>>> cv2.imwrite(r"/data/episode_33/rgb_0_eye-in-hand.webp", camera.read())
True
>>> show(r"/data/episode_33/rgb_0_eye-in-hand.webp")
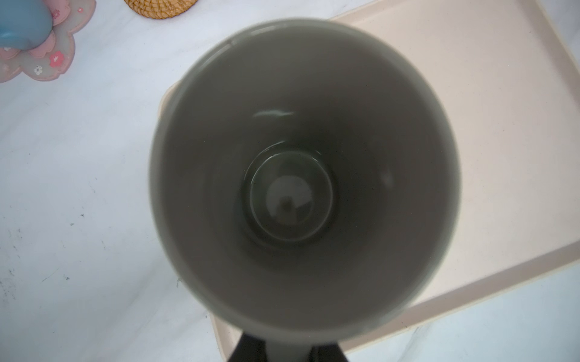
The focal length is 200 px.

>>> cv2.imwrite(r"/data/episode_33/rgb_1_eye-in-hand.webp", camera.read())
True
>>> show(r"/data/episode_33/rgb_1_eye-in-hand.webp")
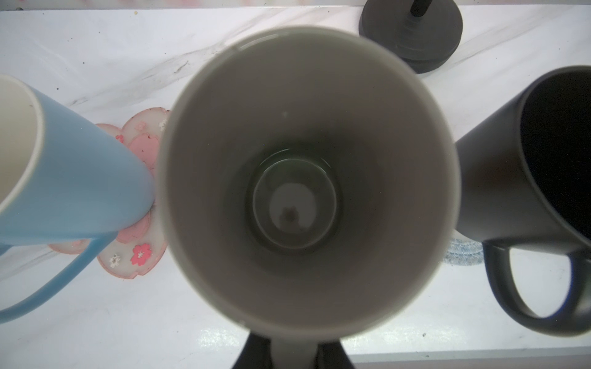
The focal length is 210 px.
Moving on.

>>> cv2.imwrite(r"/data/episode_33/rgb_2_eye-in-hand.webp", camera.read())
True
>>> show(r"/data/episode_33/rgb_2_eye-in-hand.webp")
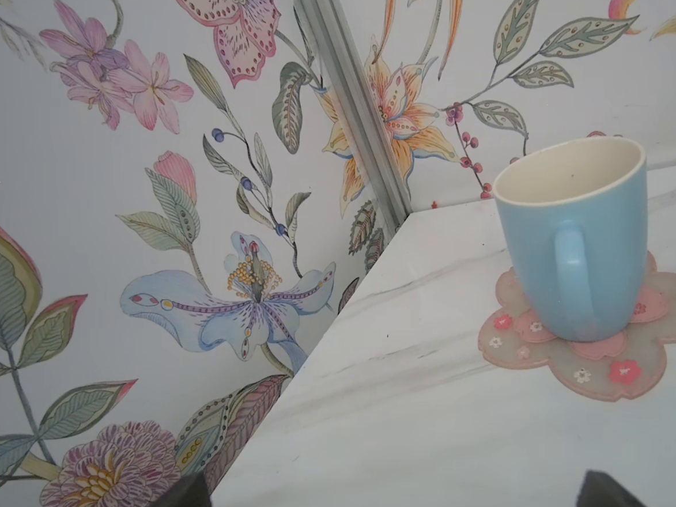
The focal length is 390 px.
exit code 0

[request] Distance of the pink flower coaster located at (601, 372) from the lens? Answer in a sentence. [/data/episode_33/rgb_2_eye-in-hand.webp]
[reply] I'd say 8.3 inches.
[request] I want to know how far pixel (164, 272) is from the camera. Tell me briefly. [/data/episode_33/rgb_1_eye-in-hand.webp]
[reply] 7.2 inches or so.
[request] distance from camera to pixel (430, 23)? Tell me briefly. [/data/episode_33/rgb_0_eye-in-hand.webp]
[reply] 8.2 inches.
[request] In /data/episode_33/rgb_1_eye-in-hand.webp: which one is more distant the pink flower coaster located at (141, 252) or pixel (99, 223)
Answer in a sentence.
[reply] The pink flower coaster located at (141, 252) is further away.
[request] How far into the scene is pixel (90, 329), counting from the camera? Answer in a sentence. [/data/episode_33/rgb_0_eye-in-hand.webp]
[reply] The camera is 7.6 inches from pixel (90, 329).
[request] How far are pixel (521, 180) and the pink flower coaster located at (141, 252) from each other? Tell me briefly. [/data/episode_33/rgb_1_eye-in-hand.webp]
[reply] Straight line: 10.4 inches.
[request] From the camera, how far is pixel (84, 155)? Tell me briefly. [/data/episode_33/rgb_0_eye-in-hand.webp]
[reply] 8.5 inches, roughly.
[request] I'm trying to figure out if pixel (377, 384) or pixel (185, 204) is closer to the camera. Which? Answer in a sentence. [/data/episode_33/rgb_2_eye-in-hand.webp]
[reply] Pixel (377, 384) is the nearer one.
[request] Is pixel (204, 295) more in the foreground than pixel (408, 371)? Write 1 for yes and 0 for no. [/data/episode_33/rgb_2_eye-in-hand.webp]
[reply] 0
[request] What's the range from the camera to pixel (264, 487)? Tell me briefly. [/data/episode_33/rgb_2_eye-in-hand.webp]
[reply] Approximately 10.5 inches.
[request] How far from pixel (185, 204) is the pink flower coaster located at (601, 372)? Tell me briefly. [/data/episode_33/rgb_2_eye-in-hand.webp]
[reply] Just about 13.5 inches.
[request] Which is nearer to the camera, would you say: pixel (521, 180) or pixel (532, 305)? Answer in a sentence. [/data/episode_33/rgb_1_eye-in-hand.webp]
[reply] It's pixel (521, 180).
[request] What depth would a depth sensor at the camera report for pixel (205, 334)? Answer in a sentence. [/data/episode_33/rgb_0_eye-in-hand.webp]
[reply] I'd say 7.4 inches.
